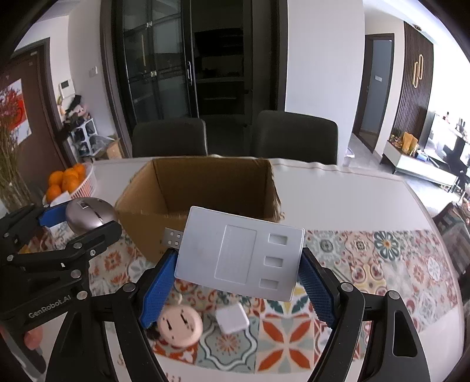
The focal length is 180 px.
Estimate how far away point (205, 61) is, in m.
2.53
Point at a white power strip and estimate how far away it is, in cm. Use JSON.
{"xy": [227, 252], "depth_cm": 10.6}
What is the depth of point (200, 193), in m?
0.37
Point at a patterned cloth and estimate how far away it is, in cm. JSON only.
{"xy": [284, 338], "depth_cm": 22.3}
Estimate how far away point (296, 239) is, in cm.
10.7
